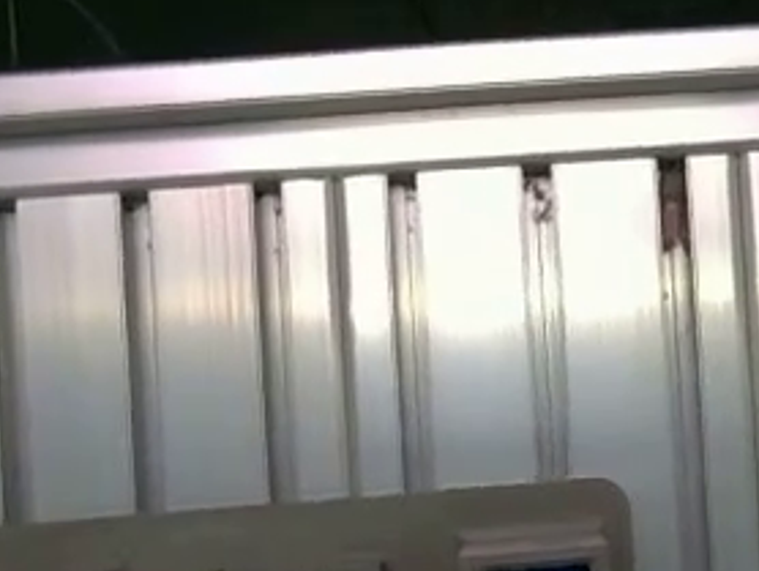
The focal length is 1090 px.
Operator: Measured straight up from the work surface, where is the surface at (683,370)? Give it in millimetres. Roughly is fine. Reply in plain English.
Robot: It's 0 mm up.
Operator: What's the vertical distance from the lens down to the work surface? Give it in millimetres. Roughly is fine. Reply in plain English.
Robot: It's 320 mm up.
